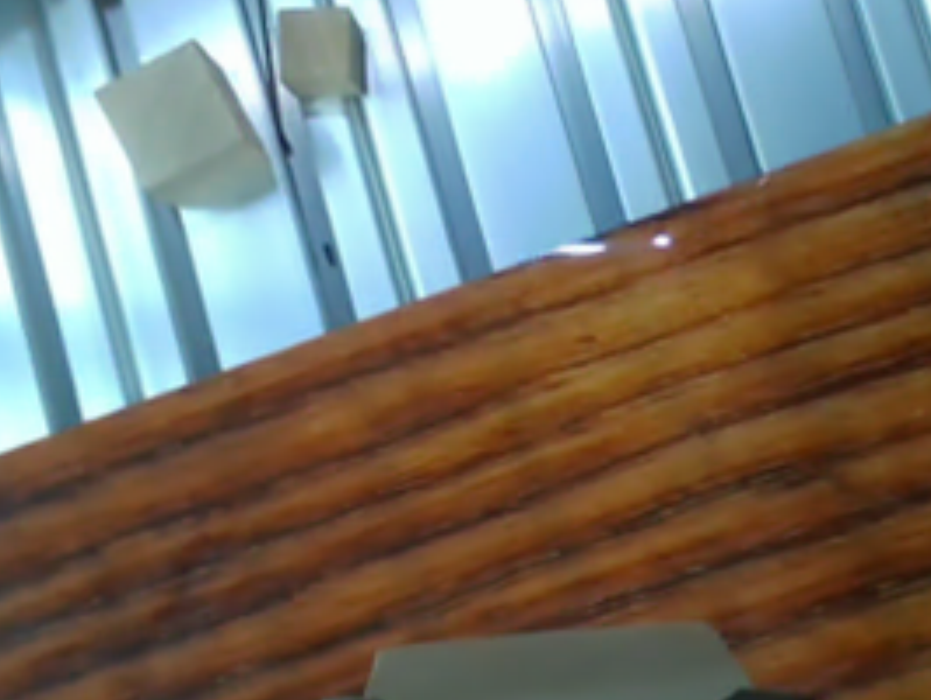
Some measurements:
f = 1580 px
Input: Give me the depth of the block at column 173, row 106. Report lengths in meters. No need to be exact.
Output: From the viewpoint of this photo, the block at column 173, row 106 is 0.42 m away.
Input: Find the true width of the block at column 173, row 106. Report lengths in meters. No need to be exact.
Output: Width-wise, the block at column 173, row 106 comes in at 0.03 m.
